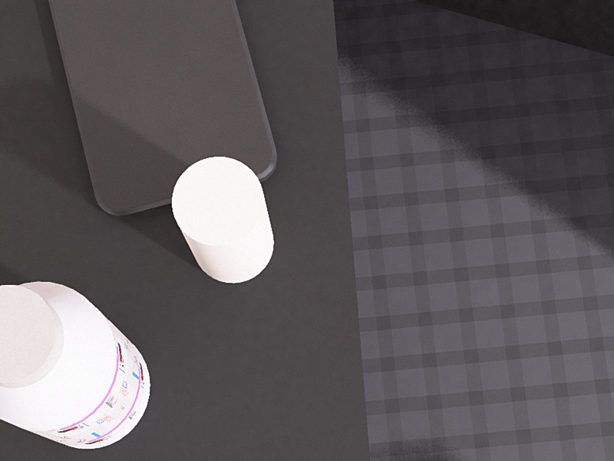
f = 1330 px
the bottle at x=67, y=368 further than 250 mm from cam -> Yes.
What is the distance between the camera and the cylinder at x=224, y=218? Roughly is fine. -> 480 mm.
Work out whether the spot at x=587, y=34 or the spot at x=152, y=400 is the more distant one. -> The spot at x=587, y=34.
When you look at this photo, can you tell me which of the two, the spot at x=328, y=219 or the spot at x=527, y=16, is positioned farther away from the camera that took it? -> The spot at x=527, y=16.
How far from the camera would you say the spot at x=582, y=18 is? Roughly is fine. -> 747 mm.
